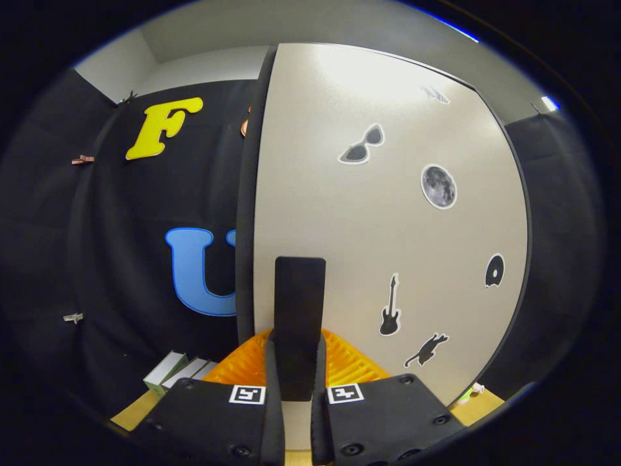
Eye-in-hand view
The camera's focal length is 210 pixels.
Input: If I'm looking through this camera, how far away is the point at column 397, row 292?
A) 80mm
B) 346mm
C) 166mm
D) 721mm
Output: C
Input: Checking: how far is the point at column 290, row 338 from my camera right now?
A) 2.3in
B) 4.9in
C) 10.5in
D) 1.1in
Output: B
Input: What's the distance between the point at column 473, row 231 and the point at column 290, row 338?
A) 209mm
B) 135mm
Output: A
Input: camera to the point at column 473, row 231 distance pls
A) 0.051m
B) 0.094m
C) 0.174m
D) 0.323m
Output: C
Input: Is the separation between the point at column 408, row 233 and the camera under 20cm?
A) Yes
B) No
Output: A
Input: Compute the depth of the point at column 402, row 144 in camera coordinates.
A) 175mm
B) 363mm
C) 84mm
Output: A
